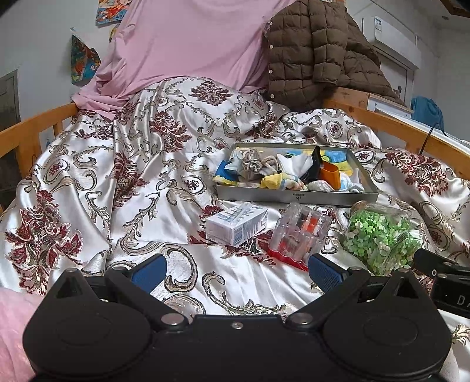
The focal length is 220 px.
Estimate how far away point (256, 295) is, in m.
0.243
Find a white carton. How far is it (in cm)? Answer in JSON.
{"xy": [236, 225], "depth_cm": 32.8}
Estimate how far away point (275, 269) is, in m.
0.297
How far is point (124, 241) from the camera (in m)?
0.296
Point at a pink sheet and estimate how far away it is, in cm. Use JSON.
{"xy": [188, 44], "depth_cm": 97.2}
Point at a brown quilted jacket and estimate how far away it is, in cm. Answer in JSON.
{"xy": [320, 50], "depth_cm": 77.2}
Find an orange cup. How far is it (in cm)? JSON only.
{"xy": [331, 176], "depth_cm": 40.8}
